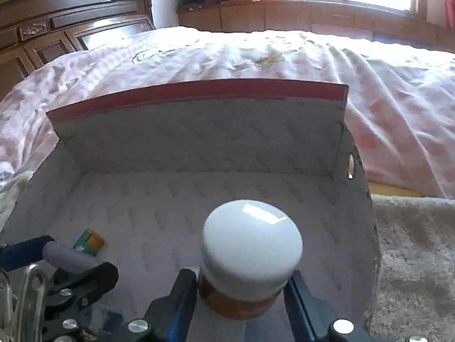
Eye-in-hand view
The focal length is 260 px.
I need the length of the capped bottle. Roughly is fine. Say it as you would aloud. two inches
